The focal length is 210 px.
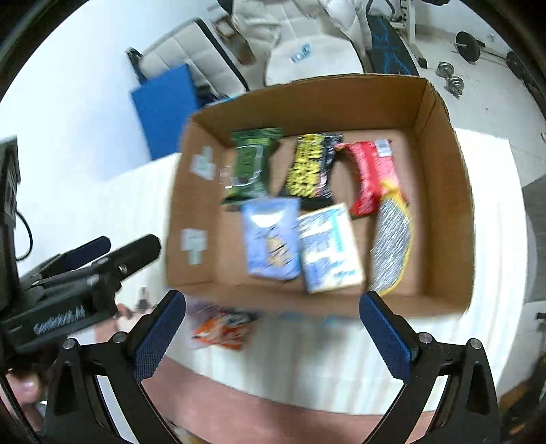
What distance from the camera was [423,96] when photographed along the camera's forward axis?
0.162 meters

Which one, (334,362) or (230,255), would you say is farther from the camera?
(230,255)

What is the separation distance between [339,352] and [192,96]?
2.763 ft

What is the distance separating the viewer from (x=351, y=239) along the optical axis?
228mm

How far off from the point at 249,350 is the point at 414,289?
0.232 m

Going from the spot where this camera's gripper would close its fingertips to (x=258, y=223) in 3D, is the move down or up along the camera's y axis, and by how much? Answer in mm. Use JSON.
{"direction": "up", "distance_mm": 44}

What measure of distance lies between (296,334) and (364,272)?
11.4cm

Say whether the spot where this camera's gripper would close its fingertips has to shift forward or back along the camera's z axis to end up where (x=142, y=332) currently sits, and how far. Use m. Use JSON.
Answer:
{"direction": "back", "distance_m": 0.067}

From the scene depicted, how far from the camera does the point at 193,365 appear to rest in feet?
0.952

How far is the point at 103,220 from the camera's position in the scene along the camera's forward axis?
0.467m

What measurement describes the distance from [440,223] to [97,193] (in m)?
0.875

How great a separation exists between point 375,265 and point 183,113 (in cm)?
78.7

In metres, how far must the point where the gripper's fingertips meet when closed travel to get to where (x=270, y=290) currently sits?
0.132

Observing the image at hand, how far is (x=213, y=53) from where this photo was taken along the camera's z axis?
0.546 meters

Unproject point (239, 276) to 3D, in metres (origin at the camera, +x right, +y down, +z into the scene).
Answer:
(-0.050, 0.065, 0.284)

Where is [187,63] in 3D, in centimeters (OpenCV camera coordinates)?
(-34.7, -64.7, 57.6)

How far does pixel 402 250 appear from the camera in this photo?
203mm

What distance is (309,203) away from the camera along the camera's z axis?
0.843ft

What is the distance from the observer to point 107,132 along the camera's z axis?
0.515m

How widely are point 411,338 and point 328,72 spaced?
832mm

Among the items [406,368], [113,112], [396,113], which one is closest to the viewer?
[406,368]

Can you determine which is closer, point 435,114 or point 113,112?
point 435,114

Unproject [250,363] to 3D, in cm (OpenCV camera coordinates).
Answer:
(-3.6, 19.1, 25.5)

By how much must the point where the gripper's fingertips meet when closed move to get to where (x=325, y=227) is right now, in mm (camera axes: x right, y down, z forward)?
(55, -38, 110)

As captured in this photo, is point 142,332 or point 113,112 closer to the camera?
point 142,332

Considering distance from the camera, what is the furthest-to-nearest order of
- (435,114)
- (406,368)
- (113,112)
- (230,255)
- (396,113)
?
(113,112), (230,255), (396,113), (435,114), (406,368)

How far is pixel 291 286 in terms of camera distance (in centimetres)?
26.0
